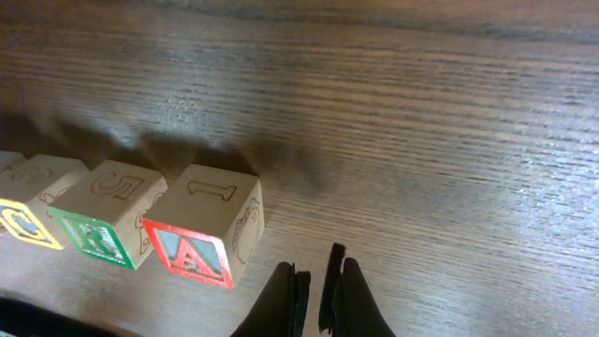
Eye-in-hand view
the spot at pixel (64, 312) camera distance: 320 mm
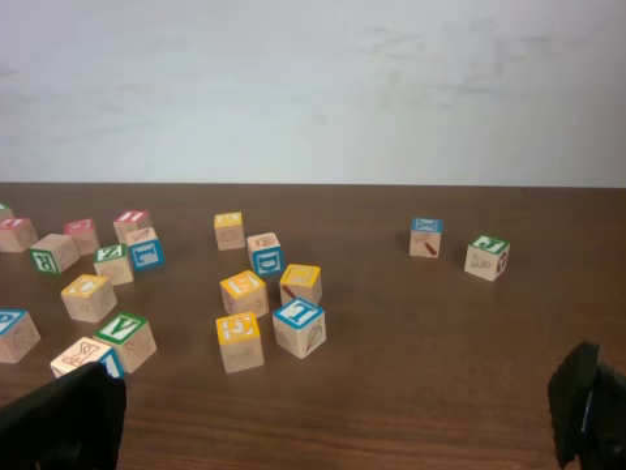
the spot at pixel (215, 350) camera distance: 346 mm
